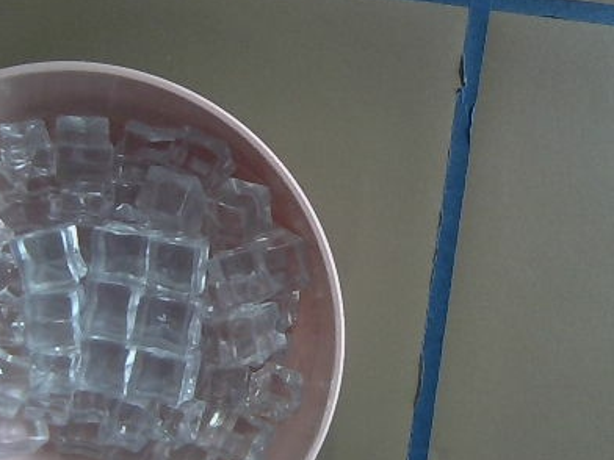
need distance the surface at (592,323) to the surface at (50,268)
Options: 273 cm | 124 cm | 26 cm | 56 cm
26 cm

Measure the surface at (198,349) to the surface at (531,410), straight line.
Options: 8 cm | 17 cm | 35 cm
17 cm

camera to the surface at (198,349) distance pls
Options: 32 cm | 15 cm
32 cm

What distance is the surface at (33,374) from the camera at?
Options: 33 cm | 69 cm | 16 cm
33 cm

Give me the range from the camera to the surface at (50,268).
Options: 32 cm | 48 cm
32 cm

Is distance camera to the surface at (531,410) smaller than 61 cm?
Options: No | Yes
Yes

distance camera the surface at (559,346)
Options: 36 cm | 23 cm | 15 cm | 55 cm
36 cm

